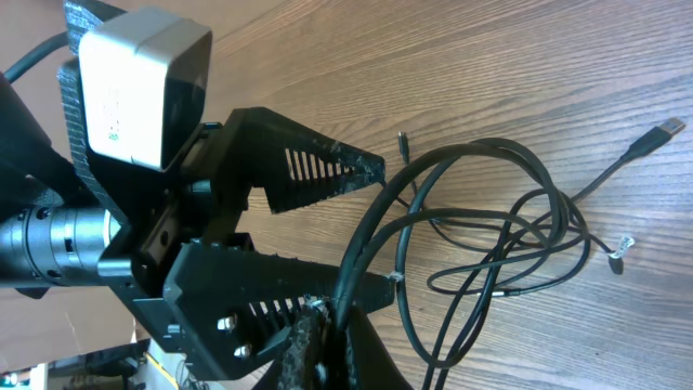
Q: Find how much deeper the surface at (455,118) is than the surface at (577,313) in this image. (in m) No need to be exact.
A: Approximately 0.09 meters
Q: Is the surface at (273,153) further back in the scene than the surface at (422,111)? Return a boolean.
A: False
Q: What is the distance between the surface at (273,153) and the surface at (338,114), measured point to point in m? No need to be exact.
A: Approximately 0.39 meters
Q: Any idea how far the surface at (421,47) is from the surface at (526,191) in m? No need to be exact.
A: Approximately 0.24 meters
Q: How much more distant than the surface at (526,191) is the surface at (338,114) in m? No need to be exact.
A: Approximately 0.19 meters
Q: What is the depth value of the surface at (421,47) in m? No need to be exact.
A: Approximately 0.47 meters
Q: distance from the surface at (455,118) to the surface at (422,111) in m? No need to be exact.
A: Approximately 0.05 meters
